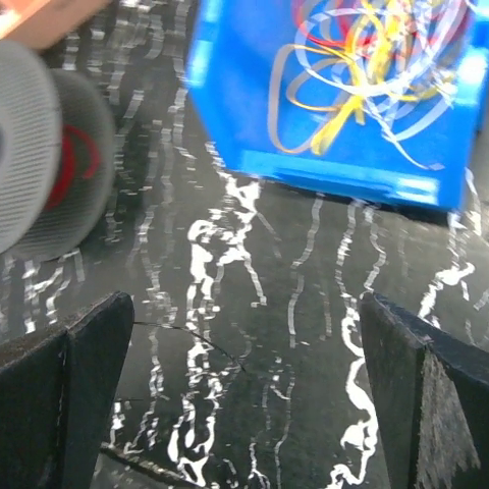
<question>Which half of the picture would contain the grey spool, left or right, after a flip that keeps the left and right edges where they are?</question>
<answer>left</answer>
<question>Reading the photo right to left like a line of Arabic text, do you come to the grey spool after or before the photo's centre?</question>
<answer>after</answer>
